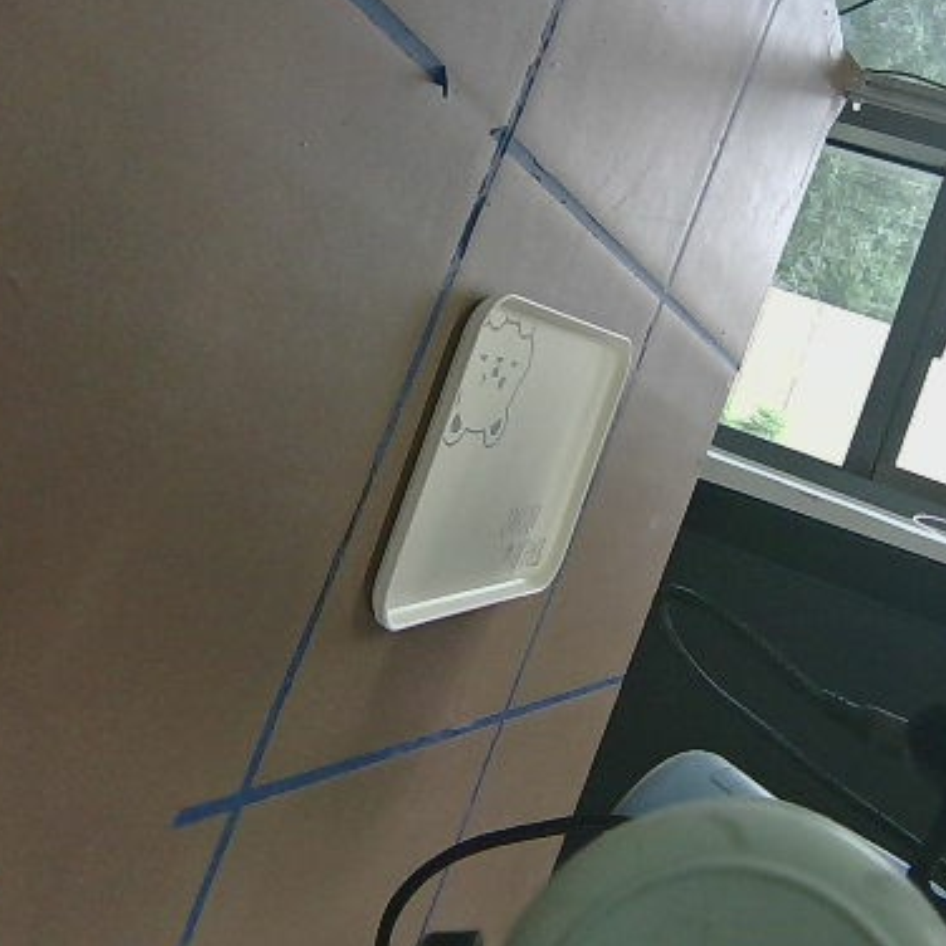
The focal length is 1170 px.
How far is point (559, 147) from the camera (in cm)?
75.1
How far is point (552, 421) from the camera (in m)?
0.89
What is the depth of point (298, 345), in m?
0.55
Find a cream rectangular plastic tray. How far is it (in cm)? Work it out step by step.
Location: (532, 391)
Edges: (453, 613), (558, 314)
Size in pixels = sqrt((558 - 453)^2 + (613 - 314)^2) = 317 px
True size: about 22.3 cm
Depth = focal length * true size / size in pixels = 1170 * 22.3 / 317 = 82.3 cm
